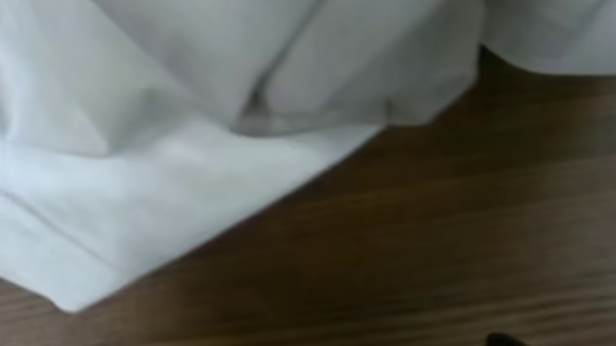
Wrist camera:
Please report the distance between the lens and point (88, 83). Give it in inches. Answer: 6 in
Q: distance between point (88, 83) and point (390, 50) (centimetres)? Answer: 9 cm
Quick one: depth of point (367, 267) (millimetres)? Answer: 179 mm
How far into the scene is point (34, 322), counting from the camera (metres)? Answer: 0.16 m
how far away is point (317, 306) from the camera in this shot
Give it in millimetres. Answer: 178 mm
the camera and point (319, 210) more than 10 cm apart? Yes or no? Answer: yes
